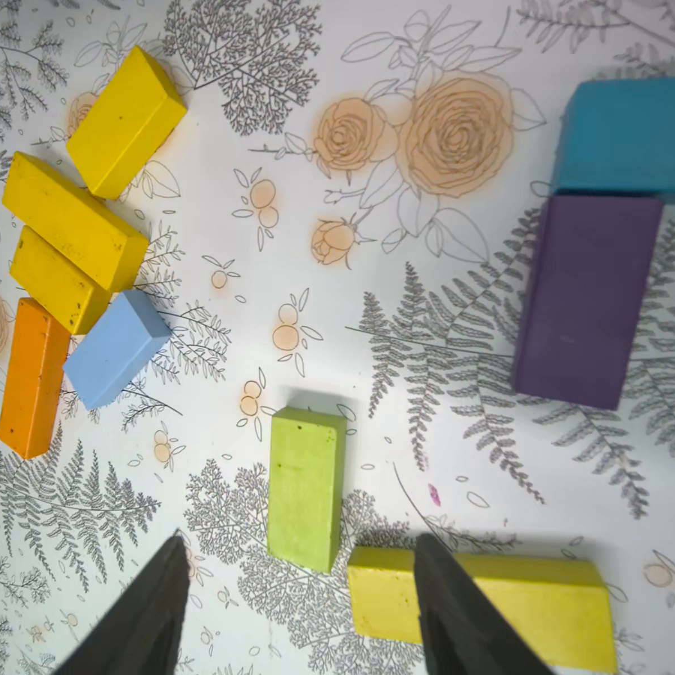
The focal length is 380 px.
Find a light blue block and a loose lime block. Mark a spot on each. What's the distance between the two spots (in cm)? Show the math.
Light blue block: pixel (114, 350), depth ~ 19.2 cm
Loose lime block: pixel (305, 485), depth ~ 16.0 cm
Difference in the image plane ~ 11.0 cm
Depth difference = 19.2 - 16.0 = 3.2 cm
Total distance = sqrt(difference in the image plane**2 + depth difference**2) = sqrt(11.0**2 + 3.2**2) = 11.5 cm
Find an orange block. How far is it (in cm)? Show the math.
Location: (30, 381)
Edge pixels: (21, 457), (46, 310)
Apparent size = sqrt((46 - 21)**2 + (457 - 310)**2) = 149 px
Physical size ~ 8.7 cm
Distance from the camera = focal length * physical size / apparent size = 380 * 8.7 / 149 = 22.2 cm
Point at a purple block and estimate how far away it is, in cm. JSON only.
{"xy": [586, 299], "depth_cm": 11.8}
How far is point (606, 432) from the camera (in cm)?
13.1
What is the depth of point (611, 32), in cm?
12.2
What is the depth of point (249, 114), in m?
0.170
